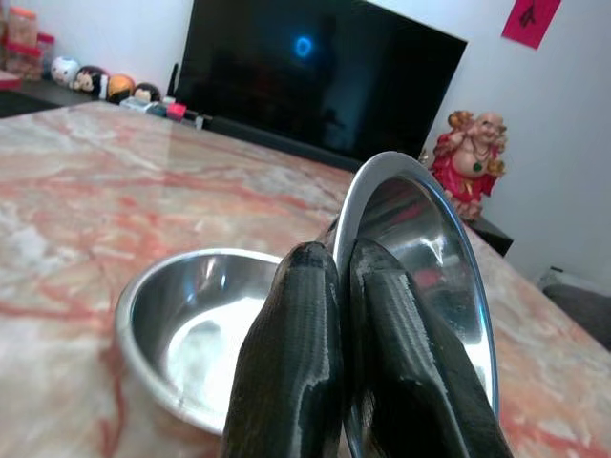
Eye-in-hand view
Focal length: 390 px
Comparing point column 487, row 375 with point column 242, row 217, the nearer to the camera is point column 487, row 375.
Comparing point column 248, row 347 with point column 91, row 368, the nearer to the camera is point column 248, row 347.
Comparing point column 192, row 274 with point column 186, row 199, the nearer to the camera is point column 192, row 274.
